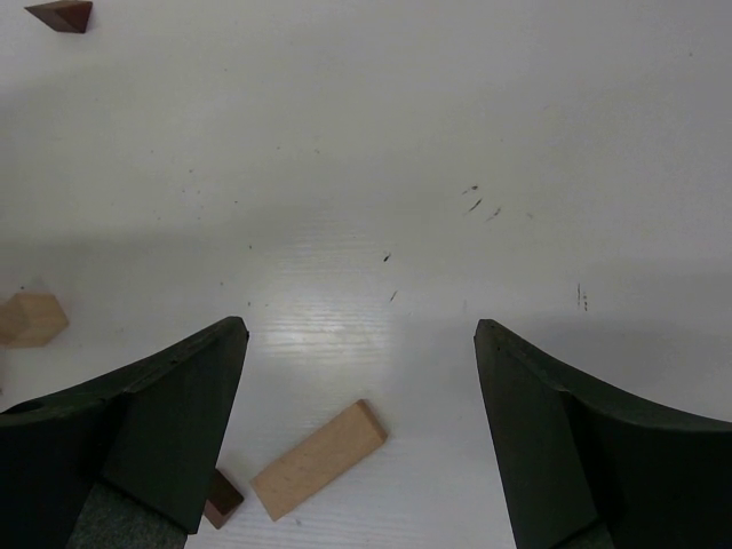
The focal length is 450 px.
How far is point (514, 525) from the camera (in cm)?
11.0
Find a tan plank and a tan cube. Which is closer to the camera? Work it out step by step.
Tan plank: pixel (351, 435), depth ≈ 28.0 cm
Tan cube: pixel (31, 319), depth ≈ 31.6 cm
Compare the depths: 28.0 < 31.6
Closer: tan plank
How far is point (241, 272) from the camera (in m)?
0.320
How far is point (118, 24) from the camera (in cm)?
36.6
